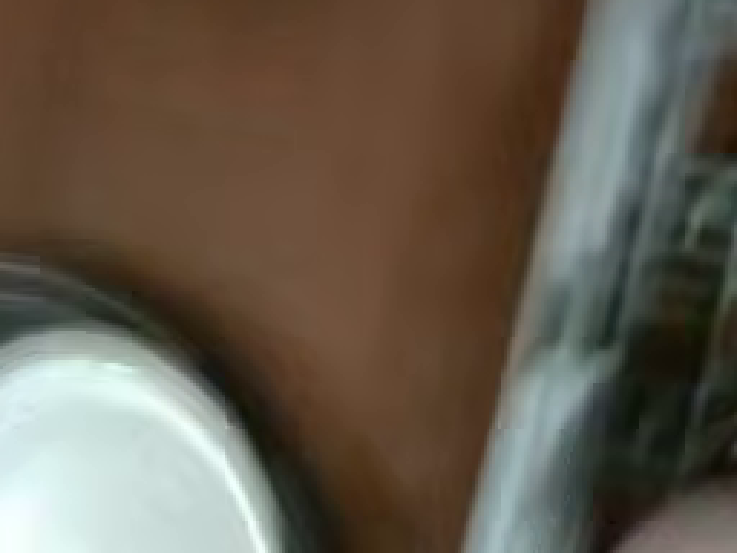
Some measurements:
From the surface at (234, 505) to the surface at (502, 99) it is 17.8 centimeters.
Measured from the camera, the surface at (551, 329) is 22.0 centimeters away.
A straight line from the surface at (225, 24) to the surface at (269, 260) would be 10.0 centimeters long.
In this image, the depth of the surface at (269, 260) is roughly 36.2 centimeters.
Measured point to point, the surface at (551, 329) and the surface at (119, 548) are 22.6 centimeters apart.
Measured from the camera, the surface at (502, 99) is 33.7 centimeters away.
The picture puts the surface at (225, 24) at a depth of 37.9 centimeters.
